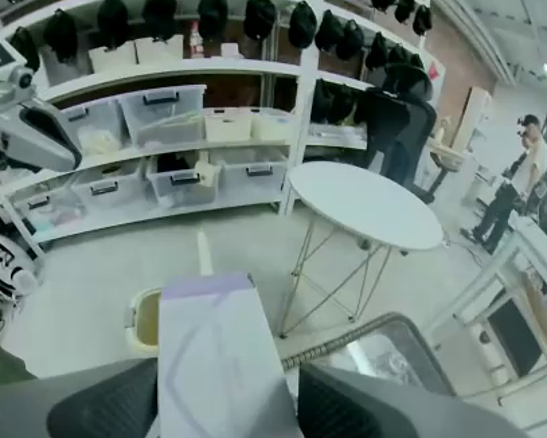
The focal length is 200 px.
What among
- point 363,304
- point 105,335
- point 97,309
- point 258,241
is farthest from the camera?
point 258,241

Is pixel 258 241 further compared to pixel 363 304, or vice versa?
pixel 258 241

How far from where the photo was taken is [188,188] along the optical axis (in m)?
1.155

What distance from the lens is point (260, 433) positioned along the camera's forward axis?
53 millimetres

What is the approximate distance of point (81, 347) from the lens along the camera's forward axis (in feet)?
1.794

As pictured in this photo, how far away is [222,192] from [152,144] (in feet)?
1.695

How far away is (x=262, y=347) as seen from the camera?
0.086 m

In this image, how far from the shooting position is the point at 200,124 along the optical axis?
1.002 m

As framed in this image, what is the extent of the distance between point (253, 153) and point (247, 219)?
0.488m

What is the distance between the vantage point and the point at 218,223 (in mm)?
1470

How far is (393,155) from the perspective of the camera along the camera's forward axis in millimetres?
1237

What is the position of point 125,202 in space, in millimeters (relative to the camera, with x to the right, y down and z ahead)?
(-946, -151, 1112)

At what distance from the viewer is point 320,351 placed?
0.225m

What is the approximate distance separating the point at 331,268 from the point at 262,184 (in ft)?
2.321

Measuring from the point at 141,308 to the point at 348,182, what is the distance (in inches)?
30.24

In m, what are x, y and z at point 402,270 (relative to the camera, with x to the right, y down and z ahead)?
(0.957, 0.335, 1.382)

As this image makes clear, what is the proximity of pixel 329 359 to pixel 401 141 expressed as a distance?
132.9 centimetres

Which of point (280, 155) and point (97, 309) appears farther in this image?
point (280, 155)

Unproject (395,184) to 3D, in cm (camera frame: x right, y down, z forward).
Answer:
(47.6, -14.5, 77.5)

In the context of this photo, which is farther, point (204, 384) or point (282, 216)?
point (282, 216)

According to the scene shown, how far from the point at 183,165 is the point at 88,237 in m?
0.922

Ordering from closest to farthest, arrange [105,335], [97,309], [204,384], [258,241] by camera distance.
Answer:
[204,384] < [105,335] < [97,309] < [258,241]

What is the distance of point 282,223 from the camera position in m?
1.594
